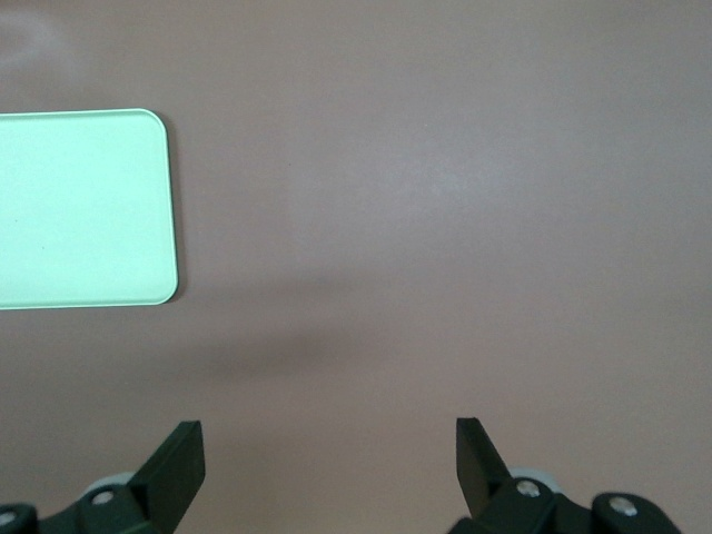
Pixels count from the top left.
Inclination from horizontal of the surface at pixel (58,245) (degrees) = 1
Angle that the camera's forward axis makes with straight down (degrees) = 6
